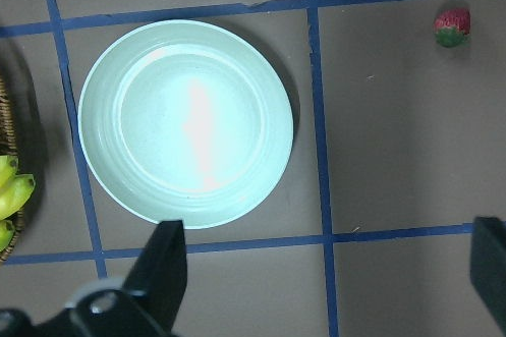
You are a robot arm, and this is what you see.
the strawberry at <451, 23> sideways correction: right by 12.0 cm
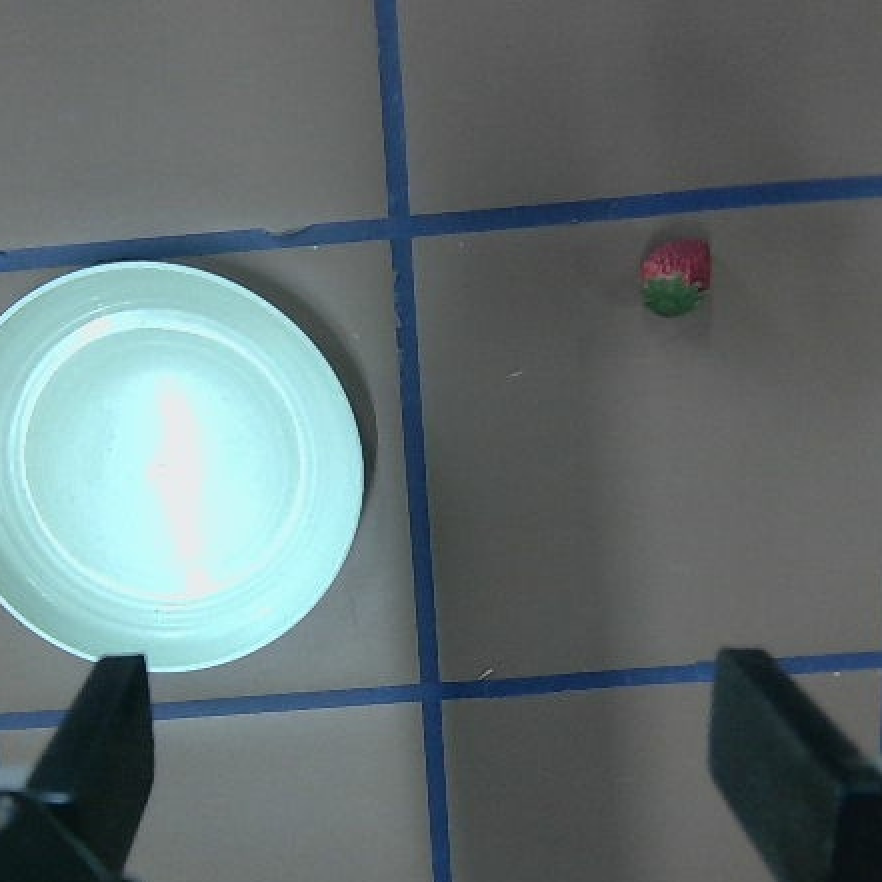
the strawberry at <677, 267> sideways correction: right by 12.1 cm
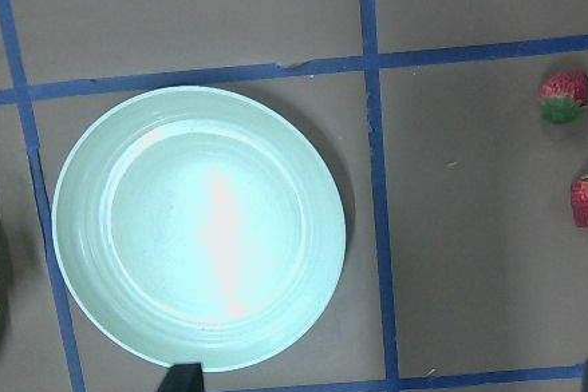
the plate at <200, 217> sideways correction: left by 12.0 cm
